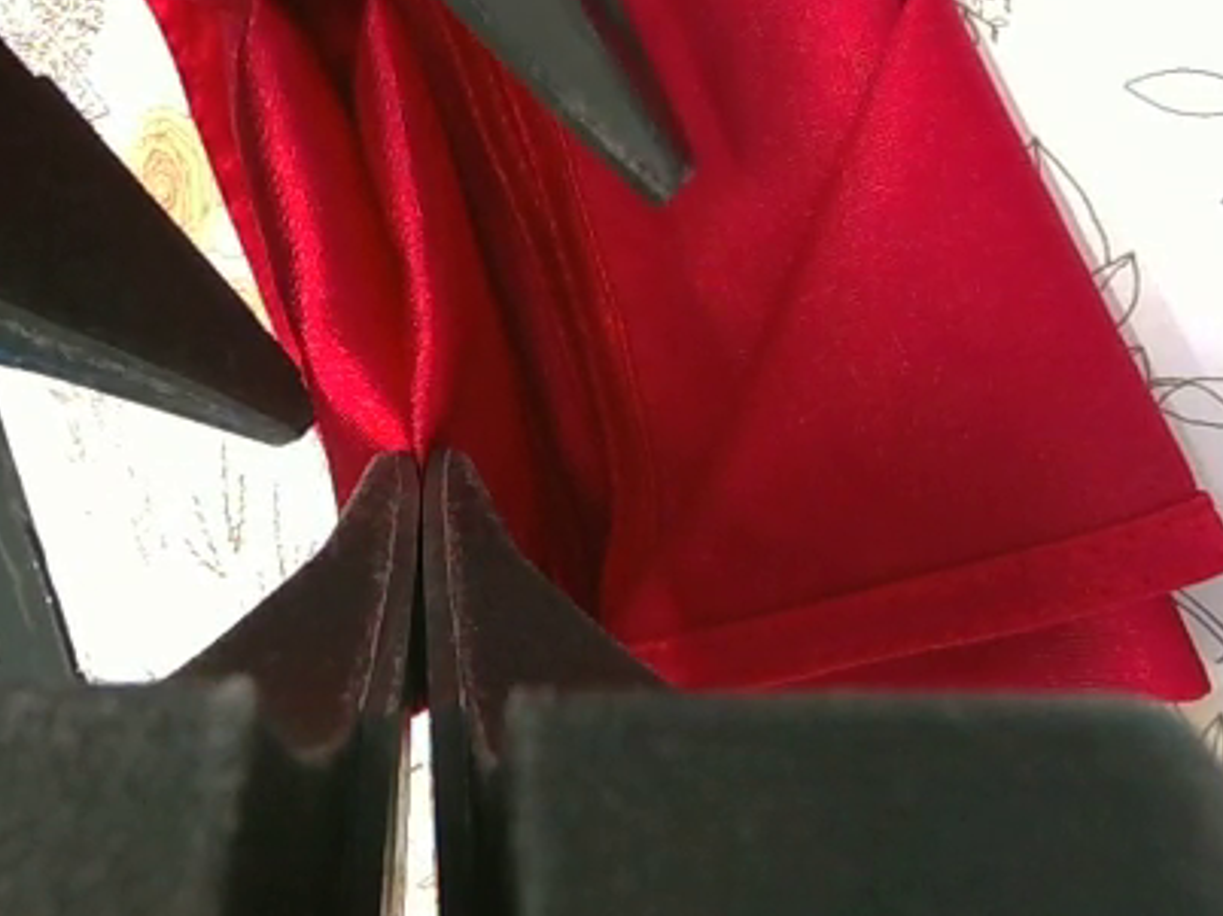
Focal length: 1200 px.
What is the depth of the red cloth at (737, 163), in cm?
15.4
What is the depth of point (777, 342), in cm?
15.7
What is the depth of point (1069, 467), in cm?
13.8
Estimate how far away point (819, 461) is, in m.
0.15
